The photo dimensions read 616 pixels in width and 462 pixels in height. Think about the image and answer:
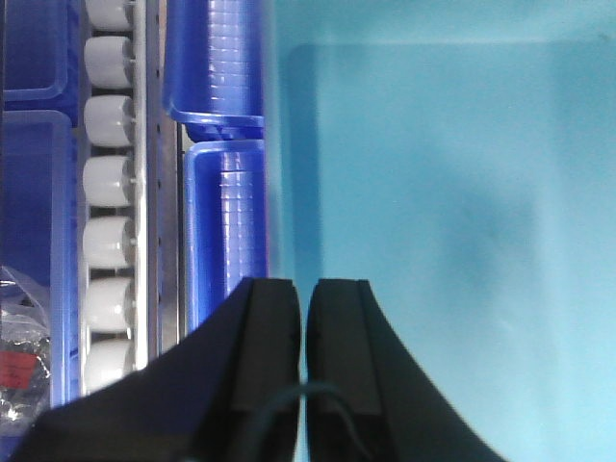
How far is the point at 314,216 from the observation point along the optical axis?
0.789ft

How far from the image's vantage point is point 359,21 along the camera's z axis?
0.228 meters

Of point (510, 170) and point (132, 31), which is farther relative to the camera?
point (132, 31)

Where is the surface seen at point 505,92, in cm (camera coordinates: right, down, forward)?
(10.5, -5.9, 24.3)

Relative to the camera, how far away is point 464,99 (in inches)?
9.40

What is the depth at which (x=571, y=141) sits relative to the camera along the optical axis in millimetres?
240

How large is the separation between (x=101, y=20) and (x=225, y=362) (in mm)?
275

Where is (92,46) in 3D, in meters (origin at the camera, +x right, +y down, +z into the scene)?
(-0.124, -0.099, 0.292)

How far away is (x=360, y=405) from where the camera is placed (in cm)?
7.4

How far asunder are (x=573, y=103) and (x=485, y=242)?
0.275 ft

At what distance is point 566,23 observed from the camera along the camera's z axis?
232 millimetres

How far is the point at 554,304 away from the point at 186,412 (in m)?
0.220

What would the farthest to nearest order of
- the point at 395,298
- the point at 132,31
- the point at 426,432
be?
the point at 132,31
the point at 395,298
the point at 426,432

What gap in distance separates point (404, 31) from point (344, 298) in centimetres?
17.2

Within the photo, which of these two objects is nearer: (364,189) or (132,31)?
(364,189)

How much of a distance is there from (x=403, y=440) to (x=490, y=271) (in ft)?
0.616

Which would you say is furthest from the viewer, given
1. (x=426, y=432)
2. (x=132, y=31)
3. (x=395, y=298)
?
(x=132, y=31)

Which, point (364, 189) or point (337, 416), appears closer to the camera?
point (337, 416)

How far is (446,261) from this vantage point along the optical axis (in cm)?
23.2

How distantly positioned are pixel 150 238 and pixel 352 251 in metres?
0.131

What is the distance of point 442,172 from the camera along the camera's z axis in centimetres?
23.3

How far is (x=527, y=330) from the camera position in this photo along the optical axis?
9.13 inches

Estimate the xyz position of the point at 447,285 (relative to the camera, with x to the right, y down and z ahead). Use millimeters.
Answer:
(73, 37, 232)
